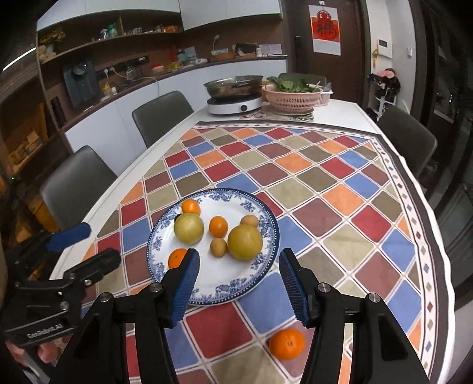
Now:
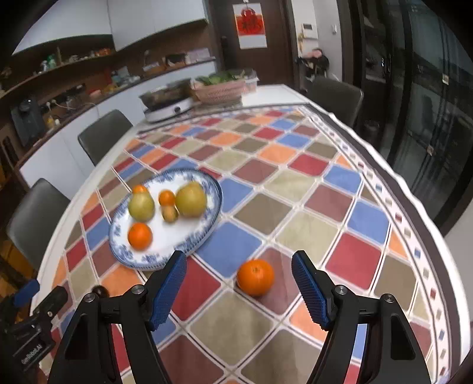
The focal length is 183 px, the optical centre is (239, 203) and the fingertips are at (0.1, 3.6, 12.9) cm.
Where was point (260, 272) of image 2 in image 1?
[293, 347]
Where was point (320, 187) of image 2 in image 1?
[375, 255]
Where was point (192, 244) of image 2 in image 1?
[235, 291]
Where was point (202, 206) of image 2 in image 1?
[255, 252]
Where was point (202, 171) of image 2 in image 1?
[262, 201]
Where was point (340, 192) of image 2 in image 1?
[391, 266]
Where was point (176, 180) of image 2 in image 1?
[233, 203]
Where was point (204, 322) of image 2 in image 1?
[225, 364]
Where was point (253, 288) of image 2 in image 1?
[281, 354]
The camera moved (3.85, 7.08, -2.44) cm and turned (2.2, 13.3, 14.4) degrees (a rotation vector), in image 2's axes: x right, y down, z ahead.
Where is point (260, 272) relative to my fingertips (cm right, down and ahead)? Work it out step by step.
Match in image 1: (293, 347)
Lens distortion: too large to triangulate
Estimated depth ≈ 17.3 cm
Right of the camera ≈ 2.2 cm
Down from the camera ≈ 6.9 cm
From the fingertips = (right, down, depth) - fingertips = (2.2, 6.9, 17.3) - (0.1, 3.6, 12.9) = (2.1, 3.3, 4.4) cm
If I closed now, would that point be between the fingertips? no
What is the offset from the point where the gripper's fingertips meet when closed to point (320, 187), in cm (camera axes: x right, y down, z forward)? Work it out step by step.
Match in image 1: (375, 255)
Lens distortion: too large to triangulate
Estimated depth ≈ 29.0 cm
Right of the camera ≈ 13.8 cm
Down from the camera ≈ -2.8 cm
From the fingertips = (right, down, depth) - fingertips = (13.8, -2.8, 29.0) - (0.1, 3.6, 12.9) = (13.7, -6.4, 16.1) cm
If I closed now, would that point be between the fingertips? no
